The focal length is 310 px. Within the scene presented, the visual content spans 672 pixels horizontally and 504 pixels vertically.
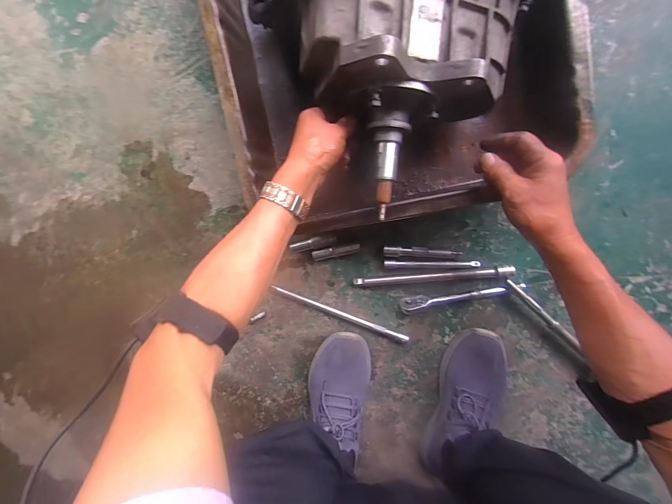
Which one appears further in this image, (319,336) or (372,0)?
(319,336)

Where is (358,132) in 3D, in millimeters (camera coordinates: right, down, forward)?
(28, -151, 393)

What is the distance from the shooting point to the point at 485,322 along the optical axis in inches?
20.37

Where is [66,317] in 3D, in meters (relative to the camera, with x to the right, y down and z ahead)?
(-0.536, 0.130, 0.621)

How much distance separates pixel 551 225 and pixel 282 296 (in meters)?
0.41

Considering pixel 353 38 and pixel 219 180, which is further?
pixel 219 180

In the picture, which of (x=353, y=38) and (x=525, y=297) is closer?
(x=353, y=38)

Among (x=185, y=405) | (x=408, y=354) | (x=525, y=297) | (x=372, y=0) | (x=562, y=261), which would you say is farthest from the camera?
(x=408, y=354)

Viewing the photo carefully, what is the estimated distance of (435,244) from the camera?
51.5 cm

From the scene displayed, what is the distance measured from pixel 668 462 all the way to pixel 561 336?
0.719ft

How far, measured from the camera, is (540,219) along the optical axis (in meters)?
0.32

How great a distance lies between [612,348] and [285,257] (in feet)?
1.43

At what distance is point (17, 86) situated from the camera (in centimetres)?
54.7

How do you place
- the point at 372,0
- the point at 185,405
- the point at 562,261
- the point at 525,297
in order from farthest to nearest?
the point at 525,297
the point at 562,261
the point at 372,0
the point at 185,405

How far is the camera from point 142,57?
20.15 inches

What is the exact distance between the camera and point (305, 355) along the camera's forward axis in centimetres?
56.7

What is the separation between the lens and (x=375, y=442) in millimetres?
572

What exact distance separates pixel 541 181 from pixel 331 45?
9.78 inches

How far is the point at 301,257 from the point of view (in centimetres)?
53.7

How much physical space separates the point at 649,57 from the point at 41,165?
97.4 centimetres

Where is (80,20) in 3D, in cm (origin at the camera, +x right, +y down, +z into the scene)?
(-41.8, -37.8, 51.0)

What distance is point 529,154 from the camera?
325 mm

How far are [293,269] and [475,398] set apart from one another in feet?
1.15
